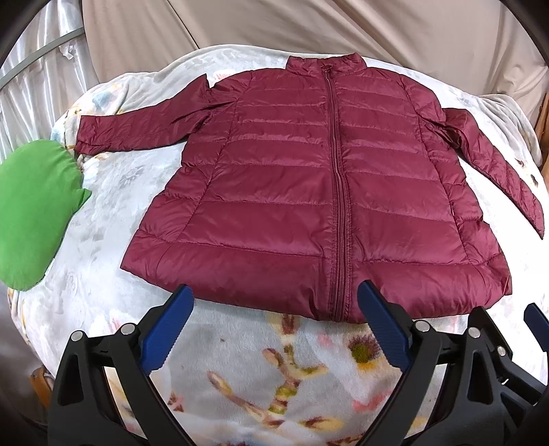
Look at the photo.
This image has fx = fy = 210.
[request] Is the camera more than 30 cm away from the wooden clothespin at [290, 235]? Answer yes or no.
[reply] not in frame
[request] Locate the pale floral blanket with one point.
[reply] [274, 370]
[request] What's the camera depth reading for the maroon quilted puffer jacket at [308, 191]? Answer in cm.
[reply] 23.4 cm
